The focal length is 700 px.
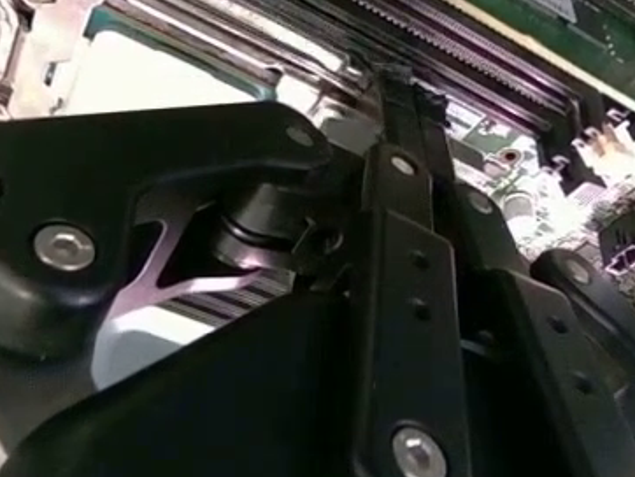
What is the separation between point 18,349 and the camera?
0.07 metres

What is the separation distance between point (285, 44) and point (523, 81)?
5.1 centimetres

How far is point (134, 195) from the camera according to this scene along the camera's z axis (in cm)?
8.5

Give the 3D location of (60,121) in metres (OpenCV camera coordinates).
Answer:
(-0.033, -0.015, 0.089)

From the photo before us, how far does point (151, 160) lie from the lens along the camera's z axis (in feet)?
0.30

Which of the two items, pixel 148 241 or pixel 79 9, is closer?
pixel 148 241

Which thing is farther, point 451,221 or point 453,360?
point 451,221

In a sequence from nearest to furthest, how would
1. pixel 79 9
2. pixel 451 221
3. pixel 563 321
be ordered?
pixel 563 321 < pixel 451 221 < pixel 79 9

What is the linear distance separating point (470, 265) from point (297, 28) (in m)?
0.07

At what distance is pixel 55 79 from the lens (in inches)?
6.13

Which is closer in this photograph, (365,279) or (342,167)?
(365,279)

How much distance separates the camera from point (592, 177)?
14.6 cm

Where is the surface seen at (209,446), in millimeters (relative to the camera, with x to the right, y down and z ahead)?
(-10, 18, 65)

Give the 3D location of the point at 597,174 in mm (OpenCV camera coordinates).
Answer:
(60, -14, 147)

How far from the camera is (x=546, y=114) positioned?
152 mm

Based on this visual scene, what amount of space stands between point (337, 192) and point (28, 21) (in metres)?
0.08

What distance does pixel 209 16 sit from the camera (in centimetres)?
14.2

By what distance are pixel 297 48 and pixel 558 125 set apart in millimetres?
60

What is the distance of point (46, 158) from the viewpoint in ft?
0.27

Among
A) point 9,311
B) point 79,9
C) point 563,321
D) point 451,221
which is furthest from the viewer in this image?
point 79,9

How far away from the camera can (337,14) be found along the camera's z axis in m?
0.14
